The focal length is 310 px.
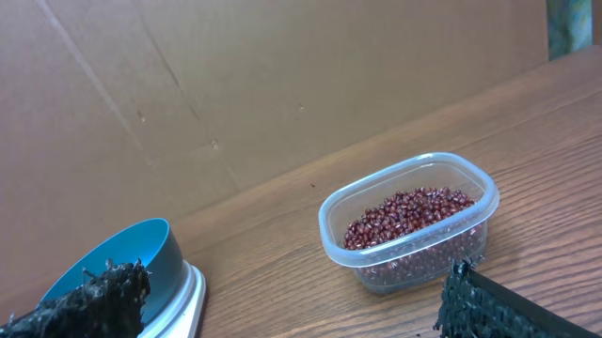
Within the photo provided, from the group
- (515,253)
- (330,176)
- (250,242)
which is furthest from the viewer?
(330,176)

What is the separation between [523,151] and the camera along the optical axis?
0.39 meters

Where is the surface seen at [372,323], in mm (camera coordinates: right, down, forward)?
(67, 141, 274)

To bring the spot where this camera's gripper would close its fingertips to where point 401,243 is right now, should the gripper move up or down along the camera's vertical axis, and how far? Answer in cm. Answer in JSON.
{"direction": "down", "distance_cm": 2.6}

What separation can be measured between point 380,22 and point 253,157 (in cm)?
34.8

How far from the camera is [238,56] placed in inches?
21.86

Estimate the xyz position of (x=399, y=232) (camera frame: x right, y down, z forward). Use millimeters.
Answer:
(97, 62, 294)

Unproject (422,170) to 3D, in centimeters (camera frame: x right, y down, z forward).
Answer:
(13.6, 0.3, 33.5)

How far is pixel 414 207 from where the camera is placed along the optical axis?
31.2 centimetres

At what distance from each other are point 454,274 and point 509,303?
0.072ft

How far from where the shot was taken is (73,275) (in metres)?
0.40

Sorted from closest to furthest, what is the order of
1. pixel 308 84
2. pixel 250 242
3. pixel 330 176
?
1. pixel 250 242
2. pixel 330 176
3. pixel 308 84

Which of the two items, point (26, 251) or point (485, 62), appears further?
point (26, 251)

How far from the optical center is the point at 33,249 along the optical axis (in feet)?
2.28

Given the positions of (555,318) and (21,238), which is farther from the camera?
(21,238)

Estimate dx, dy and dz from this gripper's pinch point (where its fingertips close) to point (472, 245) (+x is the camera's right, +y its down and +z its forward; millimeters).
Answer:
(152, 33, 169)

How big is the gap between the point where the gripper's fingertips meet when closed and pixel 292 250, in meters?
0.33

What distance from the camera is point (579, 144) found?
356mm

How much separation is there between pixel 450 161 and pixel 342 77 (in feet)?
1.04

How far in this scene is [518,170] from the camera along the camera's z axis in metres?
0.36

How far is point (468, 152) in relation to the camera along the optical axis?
43.4cm

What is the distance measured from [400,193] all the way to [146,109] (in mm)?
495

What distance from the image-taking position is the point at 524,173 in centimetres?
35.3

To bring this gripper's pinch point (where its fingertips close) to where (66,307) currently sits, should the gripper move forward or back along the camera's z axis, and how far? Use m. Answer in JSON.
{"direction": "back", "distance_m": 0.031}

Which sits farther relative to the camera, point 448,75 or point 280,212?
point 448,75

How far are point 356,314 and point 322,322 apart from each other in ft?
0.12

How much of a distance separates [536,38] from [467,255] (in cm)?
51.8
